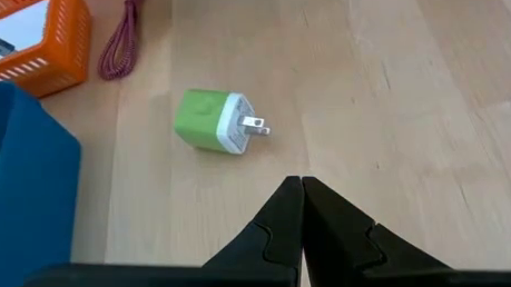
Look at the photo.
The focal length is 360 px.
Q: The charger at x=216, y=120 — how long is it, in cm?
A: 6.0
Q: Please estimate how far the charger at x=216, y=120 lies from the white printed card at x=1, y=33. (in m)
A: 0.253
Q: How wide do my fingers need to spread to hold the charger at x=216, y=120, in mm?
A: 37
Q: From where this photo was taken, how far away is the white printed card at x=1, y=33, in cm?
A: 32.6
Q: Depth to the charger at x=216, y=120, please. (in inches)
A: 8.4
